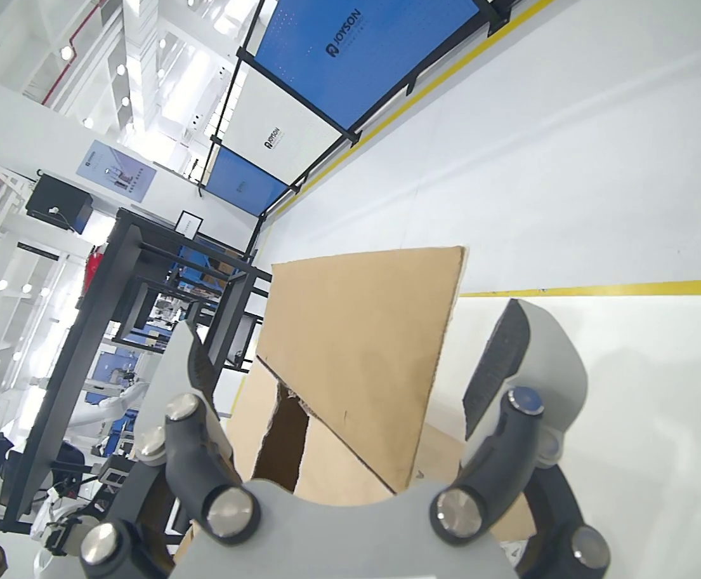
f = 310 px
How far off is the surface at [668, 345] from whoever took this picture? 7.3 inches.
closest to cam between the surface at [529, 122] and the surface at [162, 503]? The surface at [162, 503].
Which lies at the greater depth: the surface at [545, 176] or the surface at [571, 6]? The surface at [571, 6].
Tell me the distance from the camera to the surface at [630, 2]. 38.1 inches.
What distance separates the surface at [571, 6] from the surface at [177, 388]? 79.2 inches.
